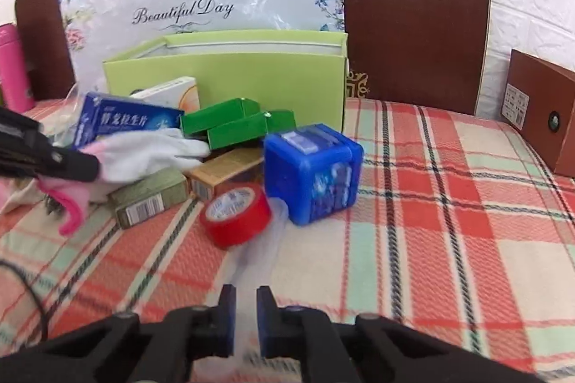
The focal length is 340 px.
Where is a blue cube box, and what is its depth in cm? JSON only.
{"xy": [311, 173], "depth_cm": 21.8}
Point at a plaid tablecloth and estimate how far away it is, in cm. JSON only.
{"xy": [448, 244], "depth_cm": 21.5}
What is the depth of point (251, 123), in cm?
27.6
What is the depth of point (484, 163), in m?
0.287
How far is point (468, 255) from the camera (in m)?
0.204
